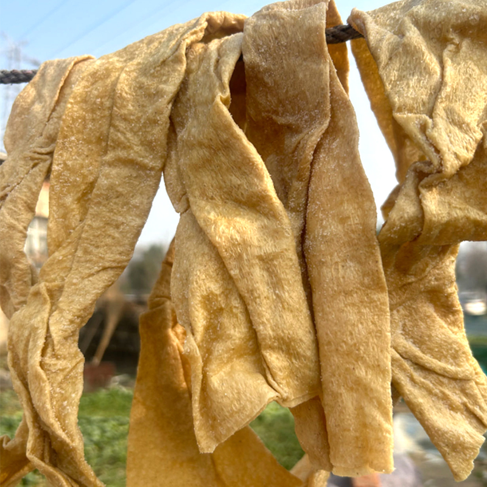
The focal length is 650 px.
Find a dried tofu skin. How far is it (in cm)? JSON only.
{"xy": [234, 259], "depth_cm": 41.2}
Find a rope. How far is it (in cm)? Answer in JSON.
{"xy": [341, 34], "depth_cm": 44.3}
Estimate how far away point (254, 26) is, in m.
0.445
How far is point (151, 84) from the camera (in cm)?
46.5
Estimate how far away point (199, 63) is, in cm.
46.4
